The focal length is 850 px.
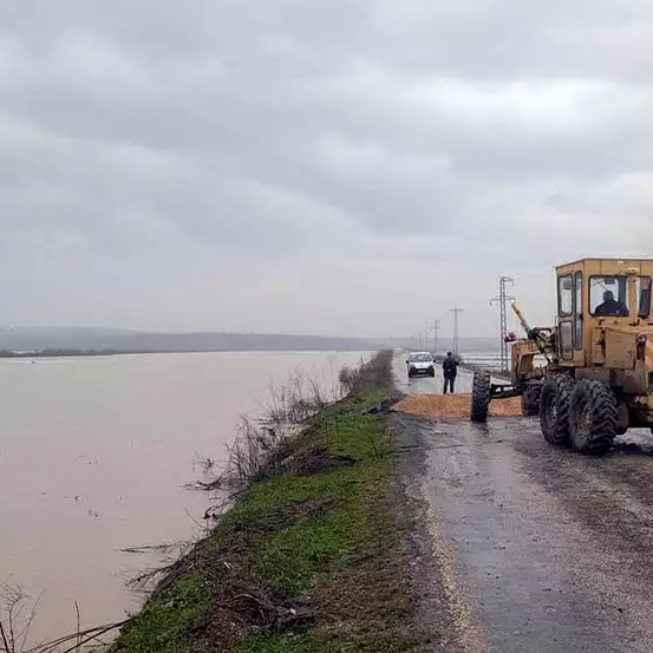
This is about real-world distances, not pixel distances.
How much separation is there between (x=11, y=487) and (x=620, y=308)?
12787 mm

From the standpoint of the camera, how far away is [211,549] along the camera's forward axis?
35.1 feet

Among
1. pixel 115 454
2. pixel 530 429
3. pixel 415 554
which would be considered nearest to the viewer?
pixel 415 554

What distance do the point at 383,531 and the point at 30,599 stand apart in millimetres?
4793

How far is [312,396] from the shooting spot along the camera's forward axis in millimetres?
38320

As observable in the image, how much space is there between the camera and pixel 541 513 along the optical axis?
10.1 m

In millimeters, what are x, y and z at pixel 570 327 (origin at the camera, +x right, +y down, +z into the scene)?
(4607, 22, 16254)

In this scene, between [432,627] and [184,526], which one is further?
[184,526]

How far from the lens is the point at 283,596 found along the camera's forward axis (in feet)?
25.1

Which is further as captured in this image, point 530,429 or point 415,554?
point 530,429

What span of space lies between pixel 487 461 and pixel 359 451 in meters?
2.80

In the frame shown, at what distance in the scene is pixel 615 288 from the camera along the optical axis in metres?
15.7

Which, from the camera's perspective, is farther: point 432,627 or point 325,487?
point 325,487

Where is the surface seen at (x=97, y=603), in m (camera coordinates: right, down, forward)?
(-2.87, 3.48, 10.70)

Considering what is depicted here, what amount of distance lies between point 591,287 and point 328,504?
6948mm

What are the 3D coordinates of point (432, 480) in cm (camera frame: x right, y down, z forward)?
(158, 229, 1283)

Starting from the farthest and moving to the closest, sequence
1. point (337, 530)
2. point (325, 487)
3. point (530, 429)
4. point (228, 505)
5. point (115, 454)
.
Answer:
point (115, 454) → point (530, 429) → point (228, 505) → point (325, 487) → point (337, 530)

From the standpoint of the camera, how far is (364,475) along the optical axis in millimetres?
13527

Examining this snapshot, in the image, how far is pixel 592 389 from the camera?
14.2m

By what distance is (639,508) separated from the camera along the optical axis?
10.1 metres

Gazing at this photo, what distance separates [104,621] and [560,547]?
208 inches

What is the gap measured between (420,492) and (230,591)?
462 cm

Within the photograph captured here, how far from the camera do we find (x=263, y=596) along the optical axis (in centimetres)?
738
